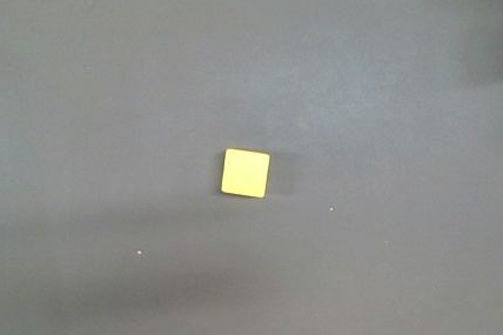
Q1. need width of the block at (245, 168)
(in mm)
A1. 50 mm

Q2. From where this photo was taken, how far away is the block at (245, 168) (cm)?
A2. 51.2 cm

